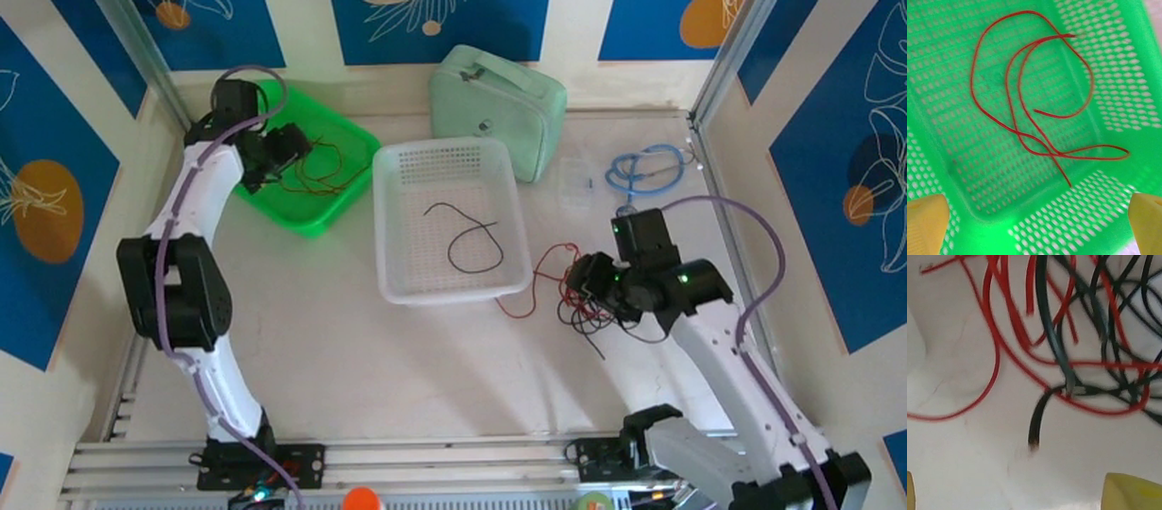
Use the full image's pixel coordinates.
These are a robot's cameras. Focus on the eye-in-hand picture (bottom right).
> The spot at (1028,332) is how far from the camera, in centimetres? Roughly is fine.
Roughly 25 centimetres from the viewpoint.
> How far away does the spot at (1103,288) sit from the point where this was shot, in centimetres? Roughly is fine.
Around 23 centimetres.
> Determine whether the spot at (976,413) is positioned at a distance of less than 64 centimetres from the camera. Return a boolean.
True
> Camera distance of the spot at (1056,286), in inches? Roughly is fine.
I'd say 9 inches.
